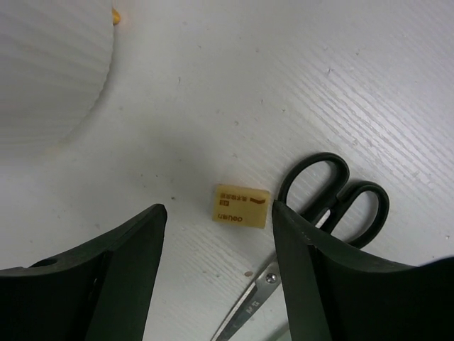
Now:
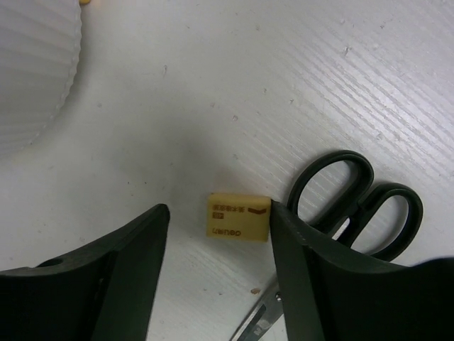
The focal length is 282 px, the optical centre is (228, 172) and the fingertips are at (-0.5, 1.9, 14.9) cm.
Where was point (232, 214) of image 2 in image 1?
[236, 202]
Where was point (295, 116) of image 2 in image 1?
[286, 123]
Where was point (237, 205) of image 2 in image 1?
[241, 195]
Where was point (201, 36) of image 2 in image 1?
[210, 54]
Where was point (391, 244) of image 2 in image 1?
[364, 233]
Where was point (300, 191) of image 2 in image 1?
[288, 186]
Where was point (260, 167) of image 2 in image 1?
[256, 165]
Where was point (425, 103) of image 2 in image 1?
[391, 116]
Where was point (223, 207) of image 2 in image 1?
[228, 196]
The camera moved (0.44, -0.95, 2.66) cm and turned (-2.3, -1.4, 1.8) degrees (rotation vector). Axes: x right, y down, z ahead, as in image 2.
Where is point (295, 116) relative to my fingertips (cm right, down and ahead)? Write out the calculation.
Same point in image 1: (286, 123)
Lens distortion: small
Corrected for the turn = (286, 123) rotated by (2.3, 1.4, -1.8) degrees = (292, 109)
Parallax in y = 109 - 116 = -7 px, too small to triangulate
Depth ≈ 14.1 cm
Right of the camera = (x - centre x) × depth / focal length = (295 - 228) × 14.1 / 282 = 3.3 cm
Down from the camera = (y - centre y) × depth / focal length = (116 - 172) × 14.1 / 282 = -2.8 cm
Offset = (right, down, depth) - fingertips = (3.3, -2.8, 14.1) - (-0.5, 1.9, 14.9) = (3.8, -4.7, -0.8) cm
Between the fingers? no
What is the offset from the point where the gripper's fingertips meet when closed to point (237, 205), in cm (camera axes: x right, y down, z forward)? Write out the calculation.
Same point in image 1: (241, 195)
Lens distortion: small
Corrected for the turn = (241, 195) rotated by (2.3, 1.4, -1.8) degrees = (248, 183)
Parallax in y = 183 - 205 = -22 px
Pixels from centre = 183 - 172 = 11 px
Depth = (focal length × move down - pixels from centre × move ahead) / parallax = (282 × (-0.95) - 11 × 2.66) / (-22) = (-267.9 - 29.26) / (-22) = -297.16 / (-22) = 13.5 cm
Right of the camera = (x - centre x) × depth / focal length = (237 - 228) × 13.5 / 282 = 0.4 cm
Down from the camera = (y - centre y) × depth / focal length = (205 - 172) × 13.5 / 282 = 1.6 cm
Offset = (right, down, depth) - fingertips = (0.4, 1.6, 13.5) - (-0.5, 1.9, 14.9) = (0.9, -0.3, -1.4) cm
Between the fingers? maybe
